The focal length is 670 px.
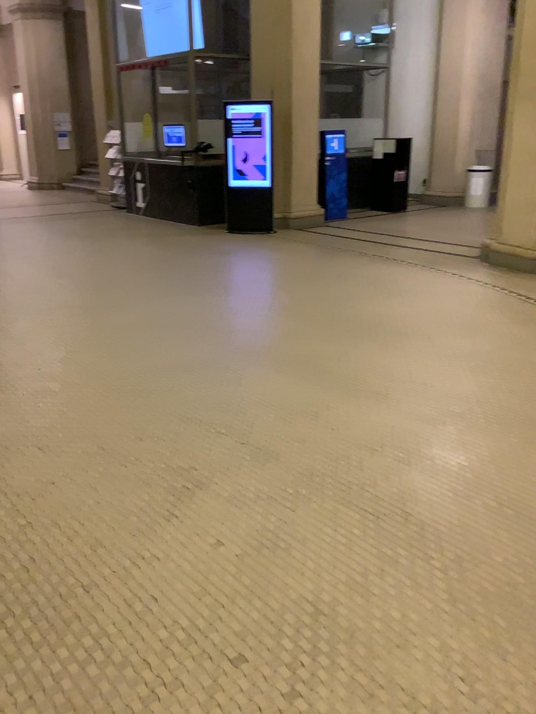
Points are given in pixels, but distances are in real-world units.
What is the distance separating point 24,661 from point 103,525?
0.71 metres

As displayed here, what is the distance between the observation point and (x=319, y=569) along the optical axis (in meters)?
2.38

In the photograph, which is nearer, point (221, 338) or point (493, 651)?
point (493, 651)

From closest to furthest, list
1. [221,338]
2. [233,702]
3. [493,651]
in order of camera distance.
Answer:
[233,702] → [493,651] → [221,338]

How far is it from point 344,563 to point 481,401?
68.4 inches

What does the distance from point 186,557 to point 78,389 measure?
1861mm

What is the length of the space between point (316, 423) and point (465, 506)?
978 millimetres

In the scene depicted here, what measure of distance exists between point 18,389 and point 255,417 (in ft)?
4.94

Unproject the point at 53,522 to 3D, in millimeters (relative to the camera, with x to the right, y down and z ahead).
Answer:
(-854, 658, 2666)

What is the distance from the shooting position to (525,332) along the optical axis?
4973 mm

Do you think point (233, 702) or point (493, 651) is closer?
point (233, 702)

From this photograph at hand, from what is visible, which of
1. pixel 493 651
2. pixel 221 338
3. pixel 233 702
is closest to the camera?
pixel 233 702

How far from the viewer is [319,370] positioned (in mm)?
4279

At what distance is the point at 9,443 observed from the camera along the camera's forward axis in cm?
334

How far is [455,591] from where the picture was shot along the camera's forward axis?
2272 mm

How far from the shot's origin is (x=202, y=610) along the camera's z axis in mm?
2184

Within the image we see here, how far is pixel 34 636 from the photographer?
2068mm

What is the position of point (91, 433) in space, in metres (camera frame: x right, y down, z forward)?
(-0.91, 0.39, 3.44)

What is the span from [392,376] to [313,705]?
8.44 feet

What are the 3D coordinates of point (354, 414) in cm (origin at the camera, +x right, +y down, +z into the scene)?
(47, 31, 365)

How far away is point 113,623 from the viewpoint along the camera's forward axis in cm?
212

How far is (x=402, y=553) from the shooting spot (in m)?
2.47
